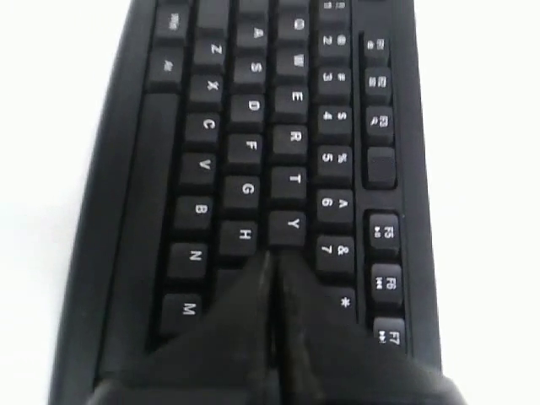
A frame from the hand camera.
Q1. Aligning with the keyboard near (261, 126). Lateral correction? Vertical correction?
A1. Move 0.004 m to the left and 0.034 m up to align with the keyboard.

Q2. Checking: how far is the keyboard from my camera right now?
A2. Approximately 0.180 m.

